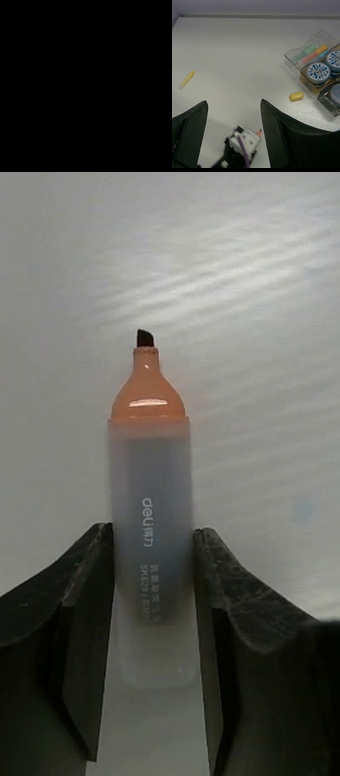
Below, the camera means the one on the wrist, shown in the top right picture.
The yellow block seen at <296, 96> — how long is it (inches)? 1.8 inches.
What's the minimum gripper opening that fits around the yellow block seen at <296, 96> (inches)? 1.1 inches.
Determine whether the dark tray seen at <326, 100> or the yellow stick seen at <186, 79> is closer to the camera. The dark tray.
